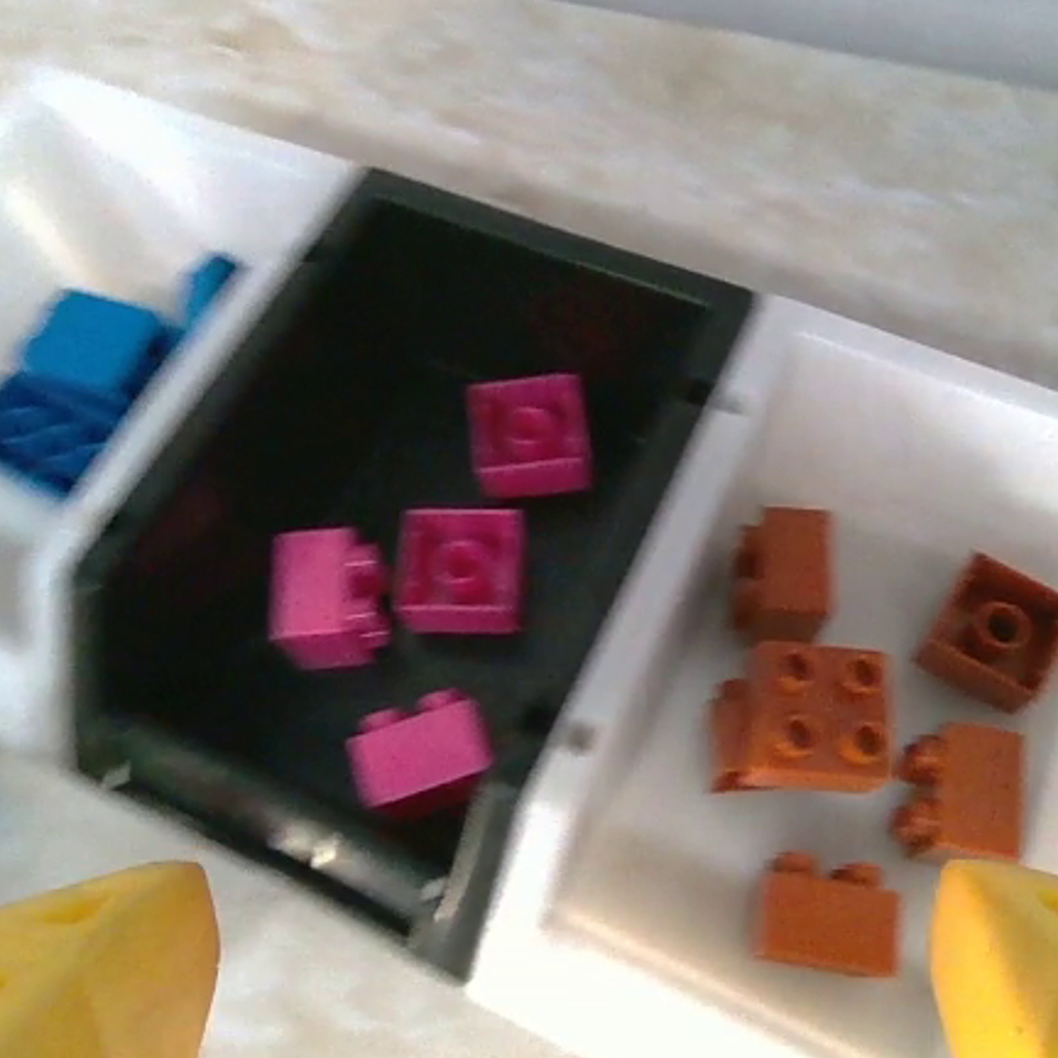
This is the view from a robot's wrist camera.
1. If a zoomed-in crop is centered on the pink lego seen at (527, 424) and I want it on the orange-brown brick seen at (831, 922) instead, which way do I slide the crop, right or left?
right
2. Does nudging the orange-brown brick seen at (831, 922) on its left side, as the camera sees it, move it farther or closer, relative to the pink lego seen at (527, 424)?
farther
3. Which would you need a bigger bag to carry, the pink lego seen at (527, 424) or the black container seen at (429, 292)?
the black container
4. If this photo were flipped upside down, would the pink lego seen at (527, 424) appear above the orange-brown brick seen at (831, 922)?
no
